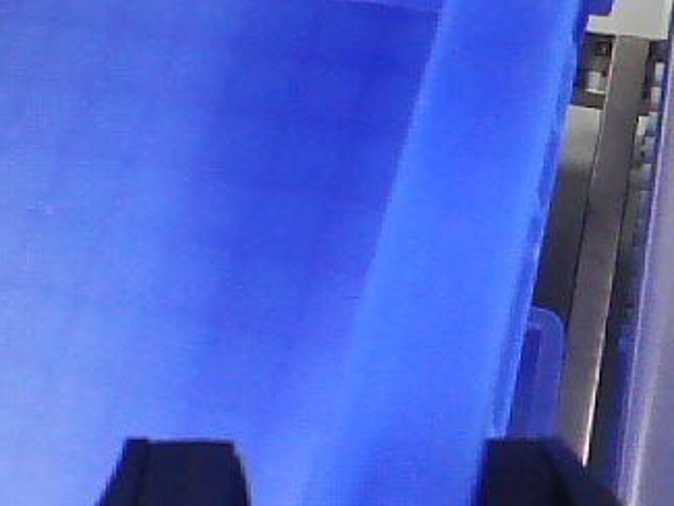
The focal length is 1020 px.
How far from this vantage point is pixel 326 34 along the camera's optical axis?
0.324 metres

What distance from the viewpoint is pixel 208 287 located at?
290 mm

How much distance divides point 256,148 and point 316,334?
61 mm

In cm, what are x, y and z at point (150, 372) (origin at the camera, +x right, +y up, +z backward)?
(-5.1, -3.2, -28.0)

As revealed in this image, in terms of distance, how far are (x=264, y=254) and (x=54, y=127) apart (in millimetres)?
77

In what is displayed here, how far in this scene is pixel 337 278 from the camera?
0.297m

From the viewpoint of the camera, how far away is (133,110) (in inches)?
12.40

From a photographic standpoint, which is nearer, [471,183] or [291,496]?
[471,183]

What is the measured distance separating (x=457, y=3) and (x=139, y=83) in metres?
0.170

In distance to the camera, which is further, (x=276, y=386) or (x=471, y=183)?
(x=276, y=386)

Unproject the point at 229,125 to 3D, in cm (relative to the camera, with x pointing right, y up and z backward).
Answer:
(-3.3, 3.9, -31.2)

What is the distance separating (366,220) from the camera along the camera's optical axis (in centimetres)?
30.6

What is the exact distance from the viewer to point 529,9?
167 mm

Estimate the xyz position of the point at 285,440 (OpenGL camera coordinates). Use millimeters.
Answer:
(-14, -50, -276)

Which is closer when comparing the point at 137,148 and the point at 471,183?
the point at 471,183

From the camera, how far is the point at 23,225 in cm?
30.0

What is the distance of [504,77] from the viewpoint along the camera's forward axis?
0.518ft

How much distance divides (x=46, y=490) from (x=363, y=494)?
0.177 metres

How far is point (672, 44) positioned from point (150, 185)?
24.8cm

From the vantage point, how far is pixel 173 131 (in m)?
0.312
